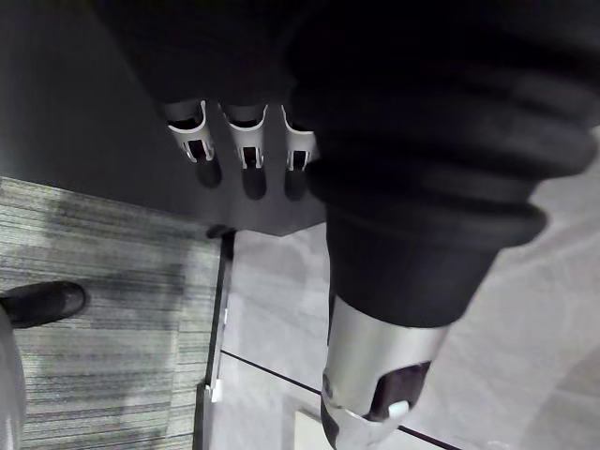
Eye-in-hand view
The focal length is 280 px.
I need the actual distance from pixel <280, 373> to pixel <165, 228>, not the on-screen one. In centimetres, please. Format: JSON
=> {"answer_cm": 38.8}
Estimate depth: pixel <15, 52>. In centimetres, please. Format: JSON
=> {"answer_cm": 13.1}
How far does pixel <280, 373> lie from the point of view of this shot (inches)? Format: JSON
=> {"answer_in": 17.4}
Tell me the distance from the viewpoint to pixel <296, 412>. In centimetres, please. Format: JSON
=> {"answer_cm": 39.4}
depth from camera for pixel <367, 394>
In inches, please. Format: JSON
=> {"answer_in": 2.7}
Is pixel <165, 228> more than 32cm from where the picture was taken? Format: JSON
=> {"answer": true}
